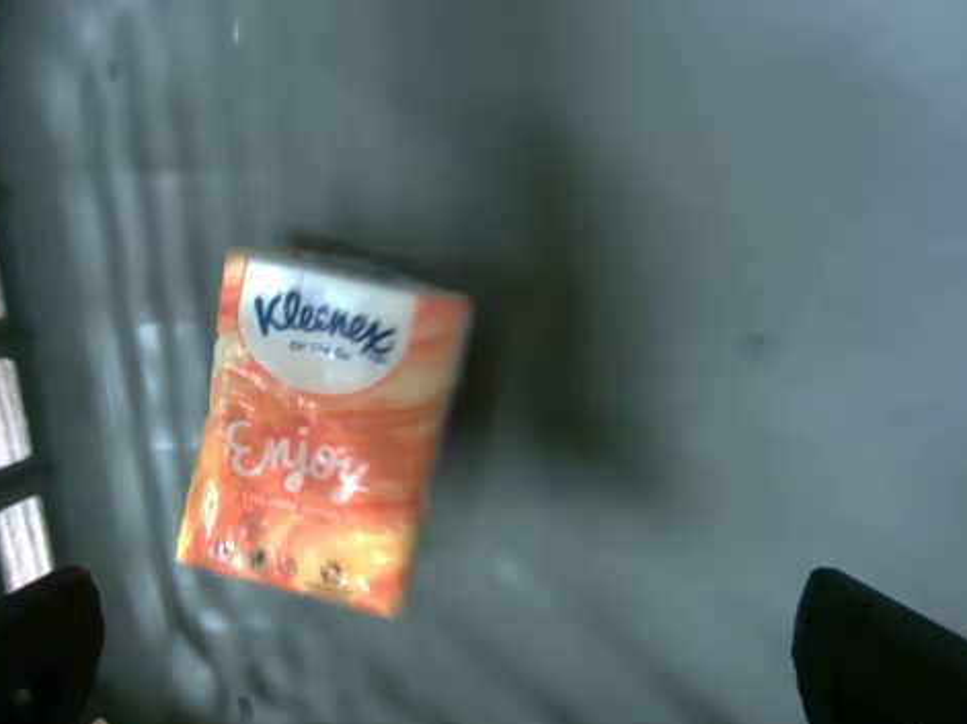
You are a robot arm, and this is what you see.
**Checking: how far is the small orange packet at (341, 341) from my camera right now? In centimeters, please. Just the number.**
13.1

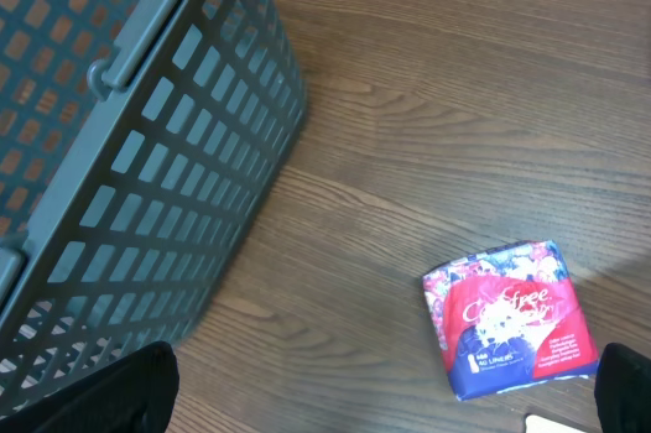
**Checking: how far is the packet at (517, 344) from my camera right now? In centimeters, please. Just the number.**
34.8

